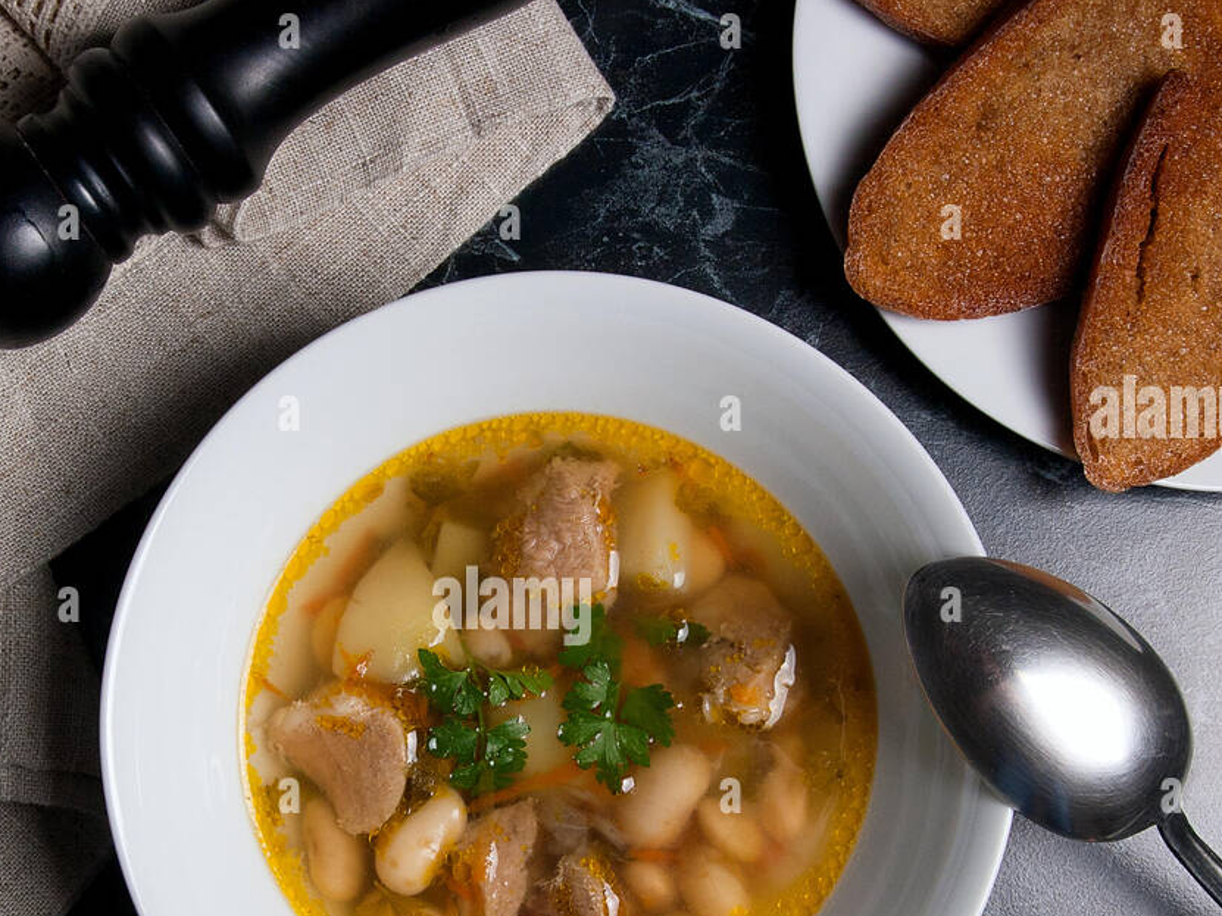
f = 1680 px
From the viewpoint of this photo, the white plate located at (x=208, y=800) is 37.8 cm away.
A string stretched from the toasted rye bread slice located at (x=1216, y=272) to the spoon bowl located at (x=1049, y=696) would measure 11.0 cm.
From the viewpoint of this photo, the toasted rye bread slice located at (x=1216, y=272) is 38.7 cm away.
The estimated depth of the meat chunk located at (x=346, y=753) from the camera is 38.1 cm.
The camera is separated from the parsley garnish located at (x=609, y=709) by 38.1 cm.
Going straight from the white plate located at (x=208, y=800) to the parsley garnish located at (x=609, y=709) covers 9.3 cm.
